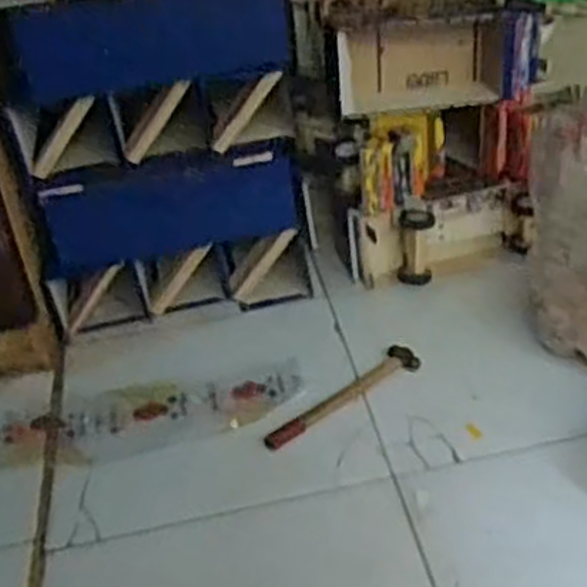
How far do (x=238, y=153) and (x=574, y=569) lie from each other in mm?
692

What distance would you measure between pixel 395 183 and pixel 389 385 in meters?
0.291

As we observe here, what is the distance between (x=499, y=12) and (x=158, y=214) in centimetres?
54.6

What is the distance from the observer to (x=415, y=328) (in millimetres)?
1255

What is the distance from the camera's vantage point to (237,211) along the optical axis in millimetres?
1326

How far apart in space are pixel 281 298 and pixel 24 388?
0.404m

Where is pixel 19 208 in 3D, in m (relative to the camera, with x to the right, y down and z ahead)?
(-0.365, -0.114, 1.231)

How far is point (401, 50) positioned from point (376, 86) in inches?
2.50

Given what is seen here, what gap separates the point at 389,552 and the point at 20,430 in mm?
480

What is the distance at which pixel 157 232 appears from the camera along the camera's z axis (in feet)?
4.278

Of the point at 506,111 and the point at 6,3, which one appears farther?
the point at 506,111

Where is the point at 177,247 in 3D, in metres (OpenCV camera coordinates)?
(-0.167, -0.067, 1.325)

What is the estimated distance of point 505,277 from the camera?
1.324 m

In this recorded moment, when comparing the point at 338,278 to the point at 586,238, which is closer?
the point at 586,238

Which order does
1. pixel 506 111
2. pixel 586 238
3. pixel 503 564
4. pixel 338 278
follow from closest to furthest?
pixel 503 564
pixel 586 238
pixel 506 111
pixel 338 278

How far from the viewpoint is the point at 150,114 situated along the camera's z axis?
1219mm

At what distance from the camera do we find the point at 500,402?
1.119 metres

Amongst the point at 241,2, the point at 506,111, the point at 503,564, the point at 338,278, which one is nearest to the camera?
the point at 503,564

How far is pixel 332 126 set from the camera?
4.684 feet

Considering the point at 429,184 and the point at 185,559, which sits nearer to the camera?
the point at 185,559

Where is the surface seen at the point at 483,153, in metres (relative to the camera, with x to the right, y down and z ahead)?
(0.278, -0.206, 1.321)

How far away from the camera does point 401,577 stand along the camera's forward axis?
93.5 cm

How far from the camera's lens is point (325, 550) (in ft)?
3.198
